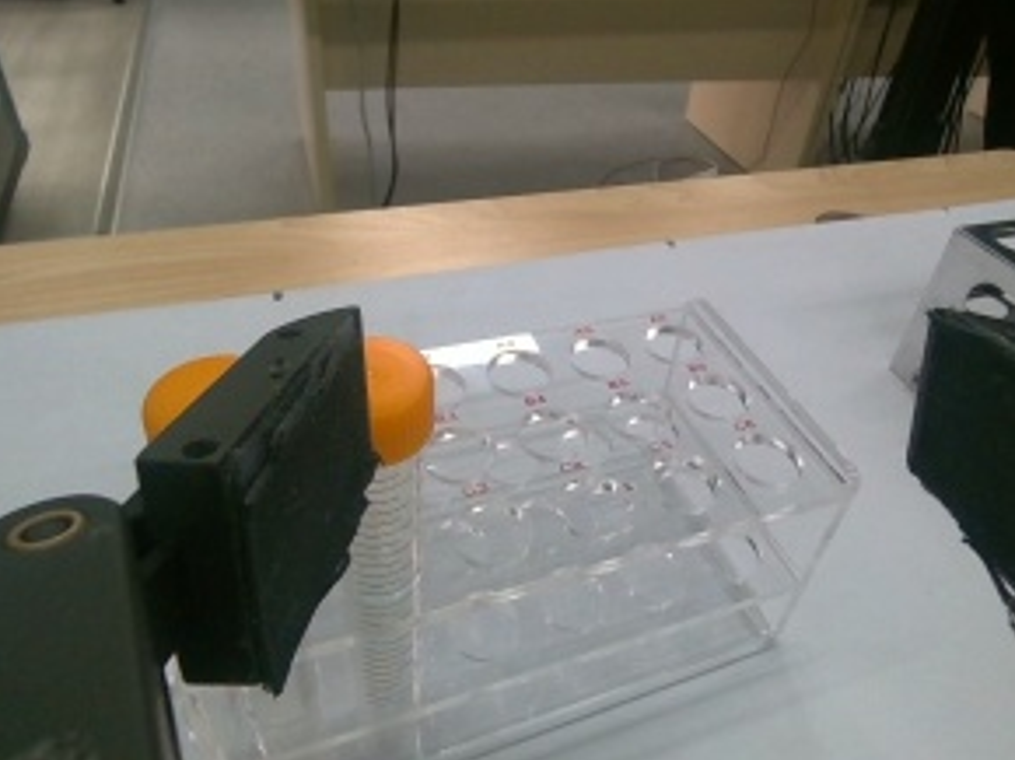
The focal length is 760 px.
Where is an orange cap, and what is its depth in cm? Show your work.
Position in the image: (400, 380)
Edge pixels: (399, 341), (399, 460)
Size in the image = 460 - 341 = 119 px
True size ~ 1.9 cm
Depth = focal length * true size / size in the image = 760 * 1.9 / 119 = 12.1 cm
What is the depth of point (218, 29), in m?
2.657
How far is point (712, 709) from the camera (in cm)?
21.0
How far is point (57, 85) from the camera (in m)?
2.140
